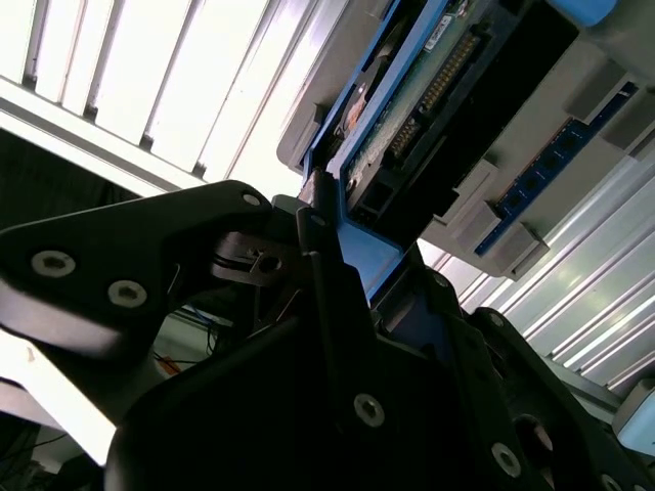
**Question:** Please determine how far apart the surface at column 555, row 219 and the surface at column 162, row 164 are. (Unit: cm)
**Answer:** Roughly 28.9 cm.

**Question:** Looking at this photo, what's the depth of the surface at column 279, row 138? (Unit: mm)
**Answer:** 273 mm, roughly.

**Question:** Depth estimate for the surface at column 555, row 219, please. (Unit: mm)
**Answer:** About 296 mm from the camera.

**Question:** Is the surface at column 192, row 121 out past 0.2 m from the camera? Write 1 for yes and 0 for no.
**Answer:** 1

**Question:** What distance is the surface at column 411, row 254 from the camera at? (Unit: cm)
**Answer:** Depth: 13.4 cm.

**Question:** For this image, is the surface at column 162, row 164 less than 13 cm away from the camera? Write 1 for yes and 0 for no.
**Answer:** 0

